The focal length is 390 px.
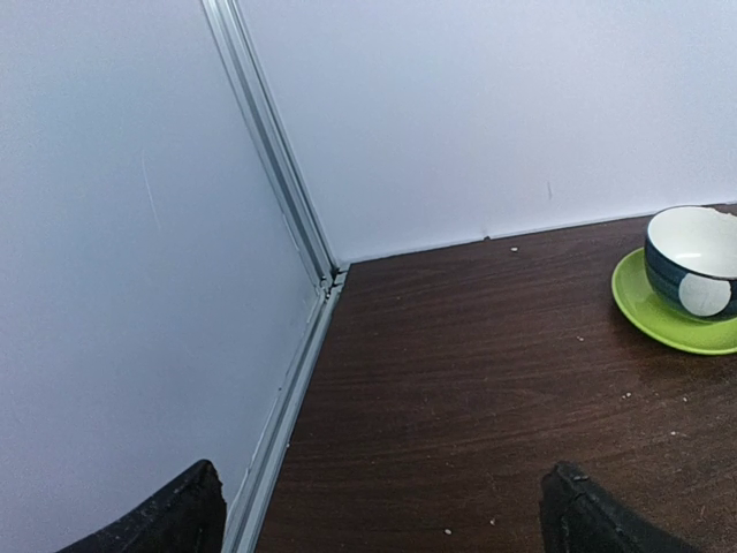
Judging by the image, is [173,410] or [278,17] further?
[278,17]

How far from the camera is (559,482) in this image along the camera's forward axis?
0.273ft

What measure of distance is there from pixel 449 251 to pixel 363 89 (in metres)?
0.218

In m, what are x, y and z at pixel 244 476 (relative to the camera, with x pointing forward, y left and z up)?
(0.283, 0.111, -0.156)

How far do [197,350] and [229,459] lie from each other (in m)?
0.093

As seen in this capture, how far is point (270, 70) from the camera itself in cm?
40.6

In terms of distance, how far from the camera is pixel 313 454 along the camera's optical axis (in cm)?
26.8

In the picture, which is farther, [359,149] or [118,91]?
[359,149]

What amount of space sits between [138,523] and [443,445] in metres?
0.217

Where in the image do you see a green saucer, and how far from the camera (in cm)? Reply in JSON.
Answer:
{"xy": [651, 317], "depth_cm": 25.7}

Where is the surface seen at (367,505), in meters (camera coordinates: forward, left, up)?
(0.222, 0.006, -0.139)

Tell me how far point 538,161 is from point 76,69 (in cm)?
46.7

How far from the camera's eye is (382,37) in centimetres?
37.0

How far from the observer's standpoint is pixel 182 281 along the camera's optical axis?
280 millimetres

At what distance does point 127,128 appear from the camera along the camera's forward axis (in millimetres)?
232

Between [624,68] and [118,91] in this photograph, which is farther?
[624,68]

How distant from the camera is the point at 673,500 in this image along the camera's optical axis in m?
0.155

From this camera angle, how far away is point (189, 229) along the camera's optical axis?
296 millimetres
